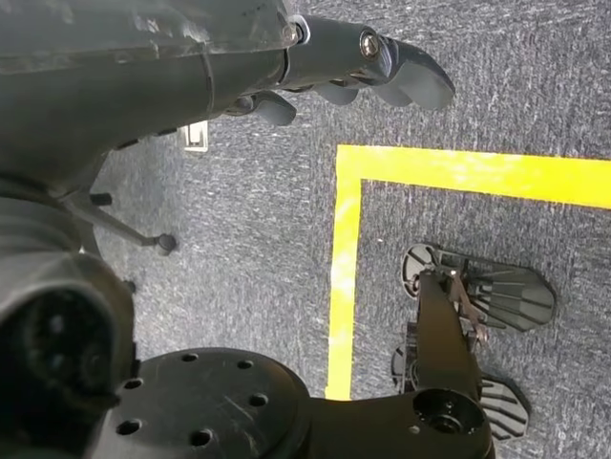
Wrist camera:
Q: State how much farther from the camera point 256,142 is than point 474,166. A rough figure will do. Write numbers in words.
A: Thirty centimetres
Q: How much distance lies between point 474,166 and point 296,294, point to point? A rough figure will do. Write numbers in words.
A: Forty-five centimetres
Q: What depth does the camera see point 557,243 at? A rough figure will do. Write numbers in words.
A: Fifty centimetres
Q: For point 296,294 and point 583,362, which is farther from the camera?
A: Point 296,294
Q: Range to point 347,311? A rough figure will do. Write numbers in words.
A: Seventy-six centimetres
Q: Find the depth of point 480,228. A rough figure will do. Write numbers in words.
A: Fifty-seven centimetres
